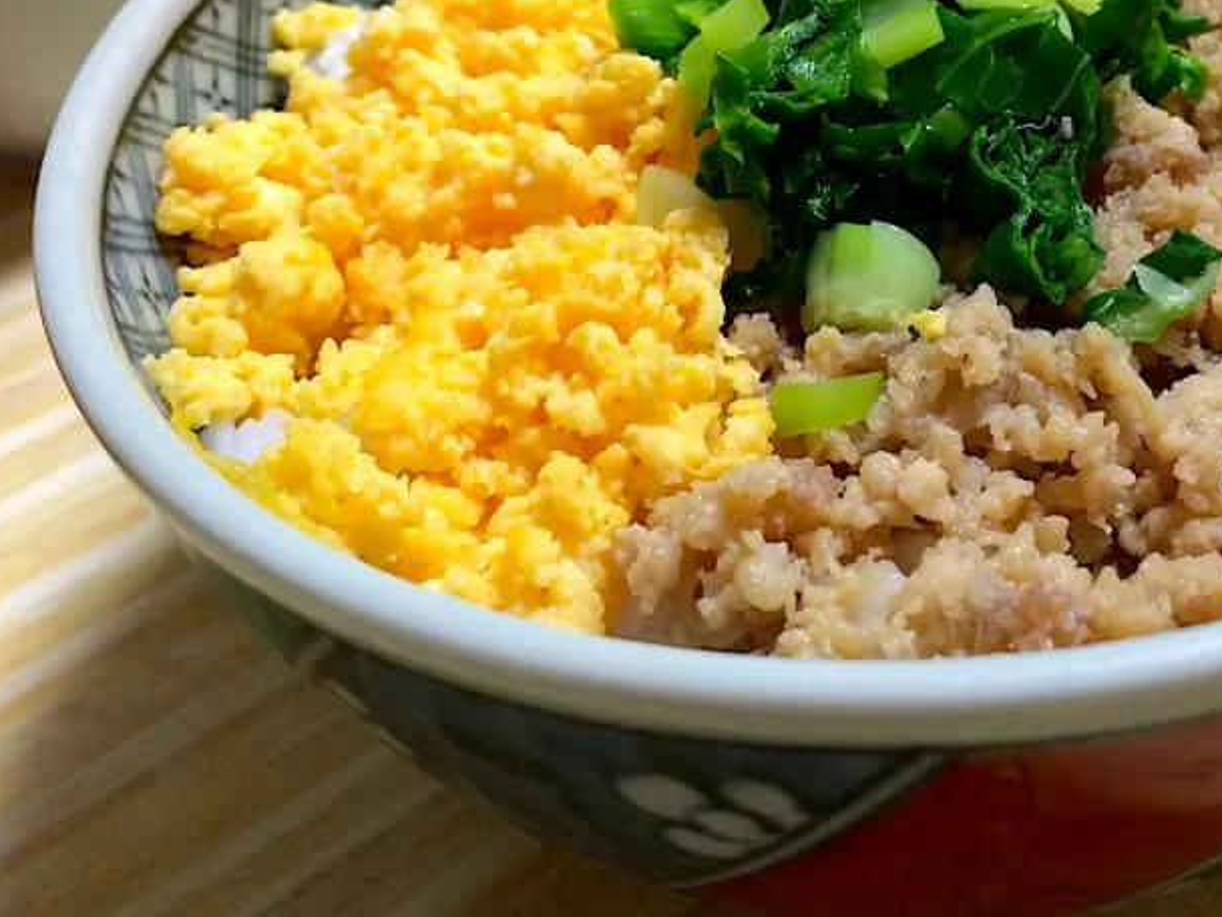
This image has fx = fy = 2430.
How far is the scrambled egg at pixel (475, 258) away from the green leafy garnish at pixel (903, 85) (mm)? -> Roughly 41 mm.
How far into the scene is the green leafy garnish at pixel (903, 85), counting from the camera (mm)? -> Estimated at 217 mm.
